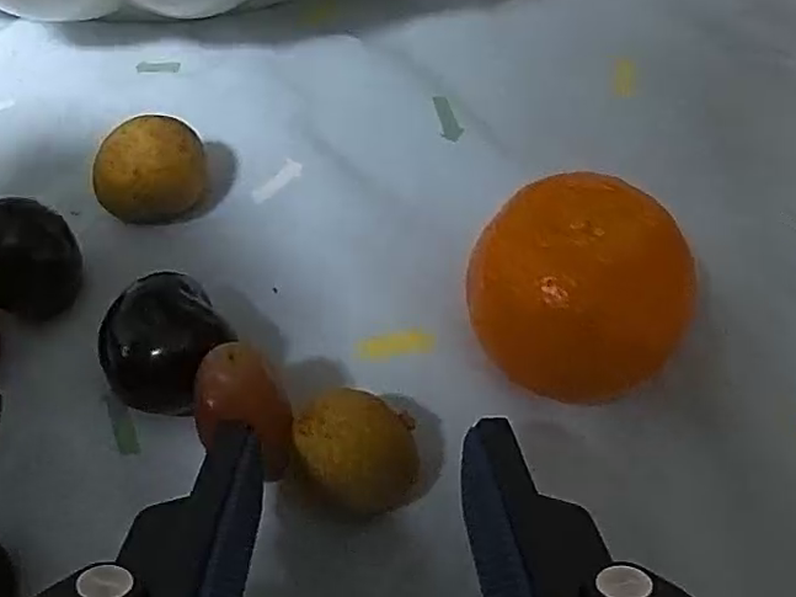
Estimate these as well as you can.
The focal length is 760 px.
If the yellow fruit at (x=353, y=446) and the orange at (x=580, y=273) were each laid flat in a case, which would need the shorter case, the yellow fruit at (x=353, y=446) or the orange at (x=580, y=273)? the yellow fruit
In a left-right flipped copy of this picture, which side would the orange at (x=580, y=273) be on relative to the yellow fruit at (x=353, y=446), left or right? left
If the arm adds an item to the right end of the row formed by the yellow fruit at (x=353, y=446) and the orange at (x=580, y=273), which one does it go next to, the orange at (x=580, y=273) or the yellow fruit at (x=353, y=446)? the orange
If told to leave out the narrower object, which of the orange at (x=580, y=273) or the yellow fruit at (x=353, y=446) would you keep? the orange
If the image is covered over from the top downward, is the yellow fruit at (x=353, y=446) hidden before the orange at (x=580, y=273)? no
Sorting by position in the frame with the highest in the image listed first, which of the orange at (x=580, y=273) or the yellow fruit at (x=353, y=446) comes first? the orange
